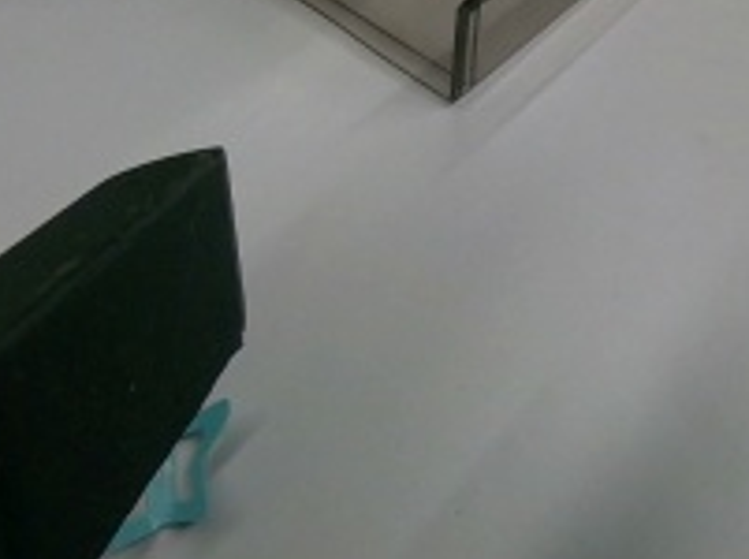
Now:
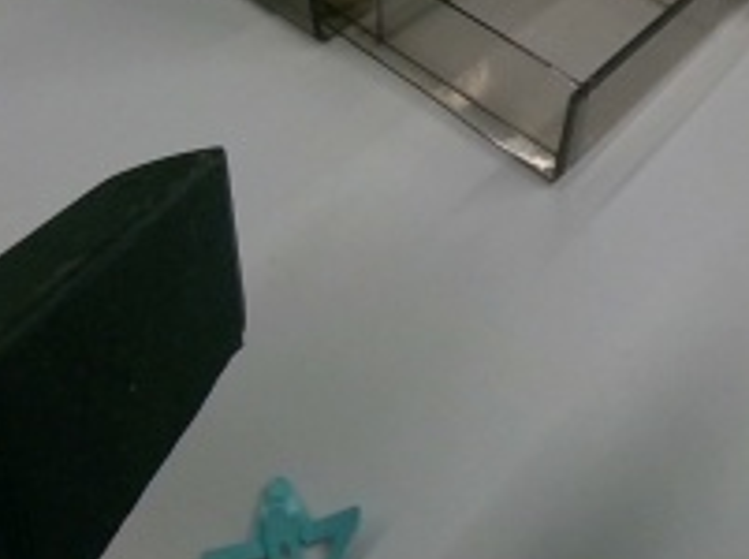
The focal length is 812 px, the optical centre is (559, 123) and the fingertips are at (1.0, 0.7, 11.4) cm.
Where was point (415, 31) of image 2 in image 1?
out of view
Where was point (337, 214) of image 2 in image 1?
[234, 136]
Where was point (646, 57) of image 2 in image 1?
out of view
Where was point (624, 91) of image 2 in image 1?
[529, 16]
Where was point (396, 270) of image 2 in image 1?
[290, 187]
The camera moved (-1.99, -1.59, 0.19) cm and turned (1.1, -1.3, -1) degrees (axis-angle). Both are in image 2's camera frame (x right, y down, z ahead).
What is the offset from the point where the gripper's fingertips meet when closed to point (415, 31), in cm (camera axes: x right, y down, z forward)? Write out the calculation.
Match in image 1: out of view, so can't triangulate
Depth by eye ≈ 20.8 cm
Right of the camera = (x - centre x) * depth / focal length = (415 - 559) * 20.8 / 812 = -3.7 cm
Down from the camera = (y - centre y) * depth / focal length = (31 - 123) * 20.8 / 812 = -2.4 cm
Offset = (right, down, depth) - fingertips = (-3.7, -2.4, 20.8) - (1.0, 0.7, 11.4) = (-4.7, -3.1, 9.4) cm
Would closing now pinch that exact spot? no
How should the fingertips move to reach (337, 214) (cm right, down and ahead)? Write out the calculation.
Match in image 1: (234, 136)
Lens distortion: small
Without the rotation = (234, 136) rotated by (-1.1, 1.3, 1) degrees = (255, 146)
Disparity in x = 255 - 337 = -82 px
Pixels from centre = 255 - 559 = -304 px
Depth = (focal length * move right - pixels from centre * move ahead) / disparity = (812 * (-1.99) - (-304) * 0.19) / (-82) = (-1615.88 - (-57.76)) / (-82) = -1558.12 / (-82) = 19.0 cm
Right of the camera = (x - centre x) * depth / focal length = (337 - 559) * 19.0 / 812 = -5.2 cm
Down from the camera = (y - centre y) * depth / focal length = (214 - 123) * 19.0 / 812 = 2.1 cm
Offset = (right, down, depth) - fingertips = (-5.2, 2.1, 19.0) - (1.0, 0.7, 11.4) = (-6.2, 1.4, 7.6) cm
Would closing now pinch that exact spot? no
